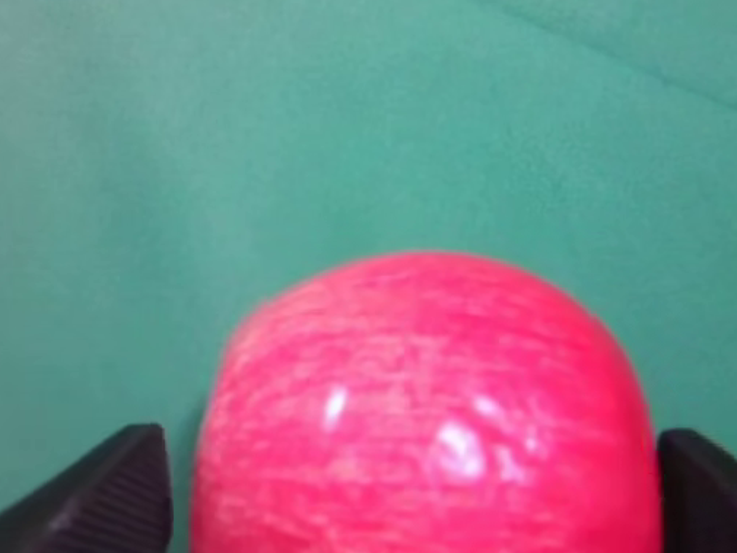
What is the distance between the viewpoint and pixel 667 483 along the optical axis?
0.11 m

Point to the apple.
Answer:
(429,450)

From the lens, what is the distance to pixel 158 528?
116 millimetres

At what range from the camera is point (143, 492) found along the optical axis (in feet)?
0.36

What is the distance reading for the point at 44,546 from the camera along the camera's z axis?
0.08 m

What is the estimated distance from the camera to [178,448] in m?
0.15
